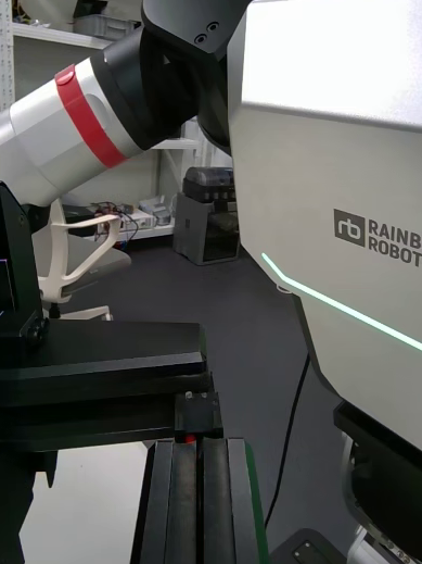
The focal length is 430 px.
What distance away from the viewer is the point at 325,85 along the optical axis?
18.1cm

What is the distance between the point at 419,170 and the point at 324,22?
86 mm

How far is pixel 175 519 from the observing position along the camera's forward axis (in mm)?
83

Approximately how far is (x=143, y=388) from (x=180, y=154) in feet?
11.993

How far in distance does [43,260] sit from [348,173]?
5.044 ft

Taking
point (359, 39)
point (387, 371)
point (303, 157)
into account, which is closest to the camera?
point (359, 39)

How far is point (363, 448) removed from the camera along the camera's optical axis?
0.393m

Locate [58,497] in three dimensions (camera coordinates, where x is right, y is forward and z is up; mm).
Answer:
(-180, 510, -253)

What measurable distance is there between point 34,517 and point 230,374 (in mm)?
1743

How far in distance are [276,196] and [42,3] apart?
3119mm

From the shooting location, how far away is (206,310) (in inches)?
110.18

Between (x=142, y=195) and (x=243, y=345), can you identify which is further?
(x=142, y=195)

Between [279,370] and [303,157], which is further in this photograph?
[279,370]

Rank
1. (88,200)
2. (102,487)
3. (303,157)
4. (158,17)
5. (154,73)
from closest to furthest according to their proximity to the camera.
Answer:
(303,157) → (158,17) → (154,73) → (102,487) → (88,200)

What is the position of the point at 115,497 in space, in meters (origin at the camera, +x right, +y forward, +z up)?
(-0.114, 0.517, -0.256)

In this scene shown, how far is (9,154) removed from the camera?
341 mm

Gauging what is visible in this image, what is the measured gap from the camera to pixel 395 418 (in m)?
0.278

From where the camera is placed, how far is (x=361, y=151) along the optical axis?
0.569 ft

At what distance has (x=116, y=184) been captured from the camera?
354.6 centimetres

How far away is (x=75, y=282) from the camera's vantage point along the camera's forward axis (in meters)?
1.660

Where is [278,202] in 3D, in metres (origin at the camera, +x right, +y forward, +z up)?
(0.037, 0.230, 0.043)

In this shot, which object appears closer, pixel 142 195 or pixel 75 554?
pixel 75 554

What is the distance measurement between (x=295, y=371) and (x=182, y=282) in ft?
3.910
